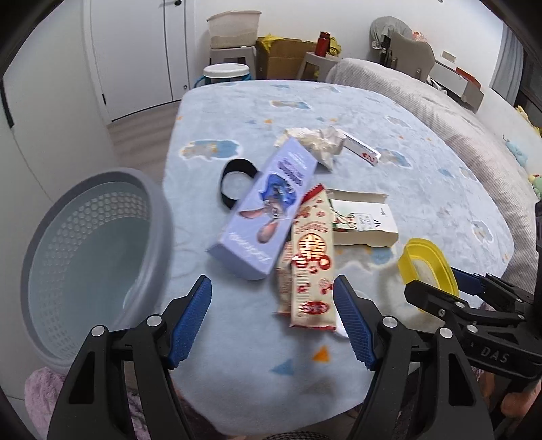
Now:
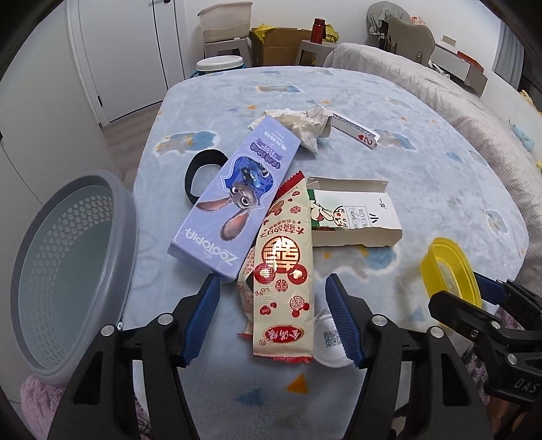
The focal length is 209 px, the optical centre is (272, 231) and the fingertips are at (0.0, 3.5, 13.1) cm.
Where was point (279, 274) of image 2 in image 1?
[311, 261]
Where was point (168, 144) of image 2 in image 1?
[193, 149]
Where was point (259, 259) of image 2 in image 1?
[296, 250]
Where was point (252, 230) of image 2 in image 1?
[282, 235]
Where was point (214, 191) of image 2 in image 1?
[252, 202]
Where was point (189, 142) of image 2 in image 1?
[214, 149]
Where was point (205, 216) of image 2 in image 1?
[245, 222]
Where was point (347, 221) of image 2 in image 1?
[357, 225]
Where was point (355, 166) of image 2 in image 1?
[360, 181]
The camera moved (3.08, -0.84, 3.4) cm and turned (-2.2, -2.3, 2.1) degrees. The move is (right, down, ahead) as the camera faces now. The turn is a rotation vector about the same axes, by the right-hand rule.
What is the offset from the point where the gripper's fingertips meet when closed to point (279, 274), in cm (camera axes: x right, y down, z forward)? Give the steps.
Same point in image 1: (311, 261)
Lens distortion: small
With the camera's turn undone = (311, 261) rotated by (2.2, 2.3, -2.1) degrees = (320, 251)
Shift in x = 320 − 279 = 41 px
Pixels from centre = 320 − 272 = 48 px
Depth = (focal length × move right − pixels from centre × move ahead) / shift = (209 × 3.08 − 48 × 3.4) / 41 = (643.72 − 163.2) / 41 = 480.52 / 41 = 11.7 cm
Right of the camera = (x − centre x) × depth / focal length = (279 − 272) × 11.7 / 209 = 0.4 cm
Down from the camera = (y − centre y) × depth / focal length = (274 − 231) × 11.7 / 209 = 2.4 cm
Offset = (right, down, depth) − fingertips = (0.4, 2.4, 11.7) − (0.0, 3.5, 13.1) = (0.4, -1.1, -1.4) cm
Between the fingers? maybe
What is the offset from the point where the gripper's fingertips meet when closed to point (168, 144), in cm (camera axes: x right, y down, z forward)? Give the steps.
Same point in image 1: (193, 149)
Lens distortion: too large to triangulate
Depth ≈ 23.5 cm
Right of the camera ≈ -13.7 cm
Down from the camera ≈ -11.5 cm
Offset = (right, down, depth) − fingertips = (-13.7, -11.5, 23.5) − (0.0, 3.5, 13.1) = (-13.7, -15.0, 10.4) cm
Between the fingers? no
